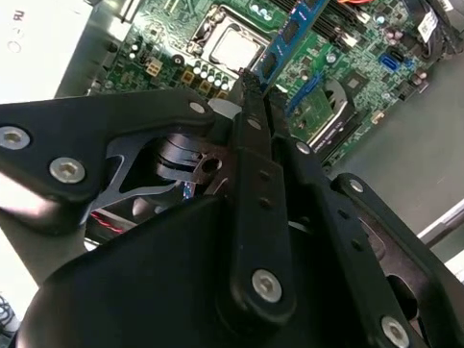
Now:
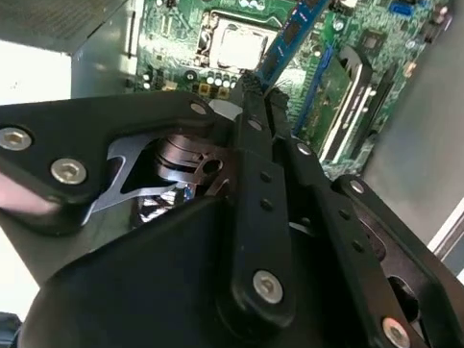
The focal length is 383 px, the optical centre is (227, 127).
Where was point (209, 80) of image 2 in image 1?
[196, 70]
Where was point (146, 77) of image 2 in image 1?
[134, 47]
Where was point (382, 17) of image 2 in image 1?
[370, 64]
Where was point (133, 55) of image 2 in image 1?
[126, 20]
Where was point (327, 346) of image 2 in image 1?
on the gripper
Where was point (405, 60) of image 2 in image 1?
[376, 108]
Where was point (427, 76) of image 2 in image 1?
[389, 127]
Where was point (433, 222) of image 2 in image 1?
hidden
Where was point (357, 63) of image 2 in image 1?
[343, 99]
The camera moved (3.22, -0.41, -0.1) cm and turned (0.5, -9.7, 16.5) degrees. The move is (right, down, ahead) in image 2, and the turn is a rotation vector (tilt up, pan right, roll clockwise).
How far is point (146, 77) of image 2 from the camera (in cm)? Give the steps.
Same point in image 1: (134, 47)
Lens distortion: small
Corrected for the turn = (134, 47) rotated by (-0.5, 9.7, -16.5) degrees = (182, 72)
Parallax in x = 182 − 146 = 36 px
Pixels from centre = 182 − 227 = -45 px
Depth = (focal length × move right − pixels from centre × move ahead) / parallax = (383 × 3.22 − (-45) × (-0.1)) / 36 = (1233.26 − 4.5) / 36 = 1228.76 / 36 = 34.1 cm
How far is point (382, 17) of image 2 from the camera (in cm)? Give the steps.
Same point in image 1: (370, 64)
Lens distortion: small
Corrected for the turn = (370, 64) rotated by (-0.5, 9.7, -16.5) degrees = (422, 12)
Parallax in x = 422 − 382 = 40 px
Pixels from centre = 422 − 227 = 195 px
Depth = (focal length × move right − pixels from centre × move ahead) / parallax = (383 × 3.22 − 195 × (-0.1)) / 40 = (1233.26 − (-19.5)) / 40 = 1252.76 / 40 = 31.3 cm
